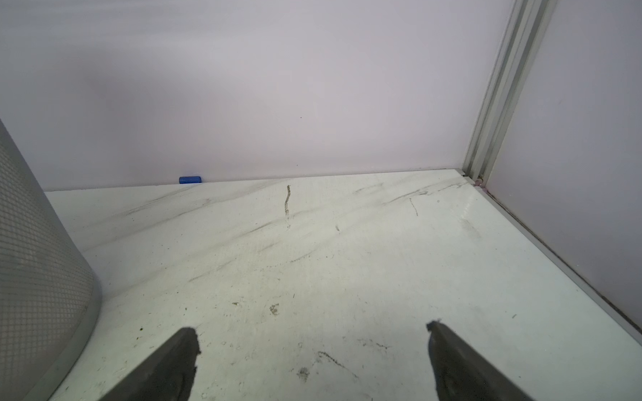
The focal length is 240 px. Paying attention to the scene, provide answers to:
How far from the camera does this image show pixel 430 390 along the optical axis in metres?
0.172

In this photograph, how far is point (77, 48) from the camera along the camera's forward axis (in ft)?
1.022

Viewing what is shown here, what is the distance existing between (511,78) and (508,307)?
30.5 cm

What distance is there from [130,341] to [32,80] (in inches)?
15.53

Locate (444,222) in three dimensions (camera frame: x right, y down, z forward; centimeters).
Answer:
(15.3, 2.5, 31.1)

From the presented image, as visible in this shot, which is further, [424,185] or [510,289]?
[424,185]

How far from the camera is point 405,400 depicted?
0.167m

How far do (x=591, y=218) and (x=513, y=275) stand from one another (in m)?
0.127

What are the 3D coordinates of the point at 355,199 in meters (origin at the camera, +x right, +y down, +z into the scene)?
(0.049, -0.002, 0.351)

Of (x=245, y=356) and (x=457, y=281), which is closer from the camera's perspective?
(x=245, y=356)

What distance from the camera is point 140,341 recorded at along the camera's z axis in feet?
0.631

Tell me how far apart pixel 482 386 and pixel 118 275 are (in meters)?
0.312

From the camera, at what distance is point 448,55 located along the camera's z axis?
356 mm

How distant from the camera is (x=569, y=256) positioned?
0.309m

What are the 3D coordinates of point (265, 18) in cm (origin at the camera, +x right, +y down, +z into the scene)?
(-7.3, -22.4, 31.4)

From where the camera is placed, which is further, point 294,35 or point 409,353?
point 294,35

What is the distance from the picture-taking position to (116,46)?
31.5 cm

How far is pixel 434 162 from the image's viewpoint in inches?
17.59

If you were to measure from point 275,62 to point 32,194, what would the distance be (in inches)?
11.46

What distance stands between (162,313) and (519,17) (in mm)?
526

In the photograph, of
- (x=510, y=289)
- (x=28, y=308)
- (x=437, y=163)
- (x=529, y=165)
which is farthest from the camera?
(x=437, y=163)

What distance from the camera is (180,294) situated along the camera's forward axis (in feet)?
0.745

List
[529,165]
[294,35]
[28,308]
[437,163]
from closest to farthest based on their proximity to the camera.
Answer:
1. [28,308]
2. [294,35]
3. [529,165]
4. [437,163]
